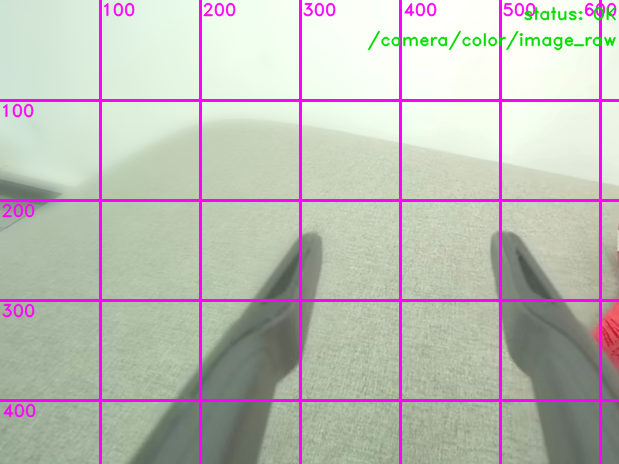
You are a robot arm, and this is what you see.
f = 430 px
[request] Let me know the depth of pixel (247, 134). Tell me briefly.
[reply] Estimated at 47.8 centimetres.
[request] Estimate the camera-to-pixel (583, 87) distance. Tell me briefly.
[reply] Roughly 51.3 centimetres.
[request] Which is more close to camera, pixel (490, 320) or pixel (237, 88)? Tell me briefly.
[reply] Looks like pixel (490, 320).
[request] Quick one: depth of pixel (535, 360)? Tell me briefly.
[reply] The depth is 7.7 centimetres.
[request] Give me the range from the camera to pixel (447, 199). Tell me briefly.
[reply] About 34.6 centimetres.
